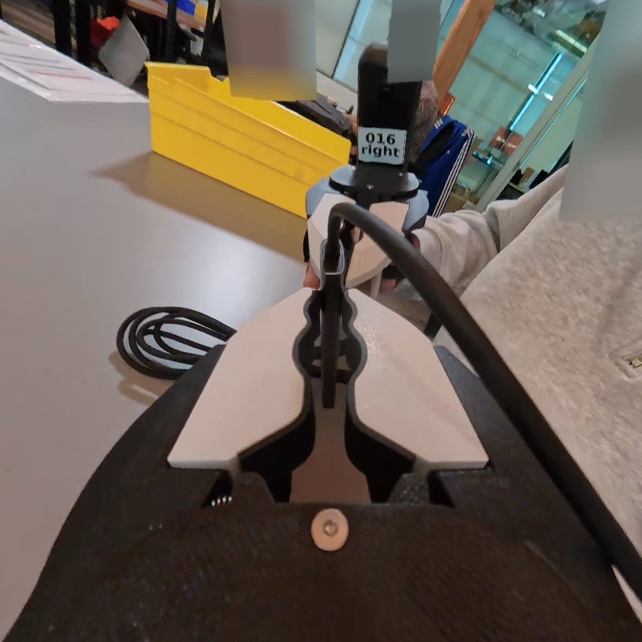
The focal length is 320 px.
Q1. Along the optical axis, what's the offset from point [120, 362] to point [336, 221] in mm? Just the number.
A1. -97

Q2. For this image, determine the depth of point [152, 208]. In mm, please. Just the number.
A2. 351

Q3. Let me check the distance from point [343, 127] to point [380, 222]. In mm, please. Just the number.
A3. 1785

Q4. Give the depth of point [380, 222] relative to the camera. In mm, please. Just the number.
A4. 76

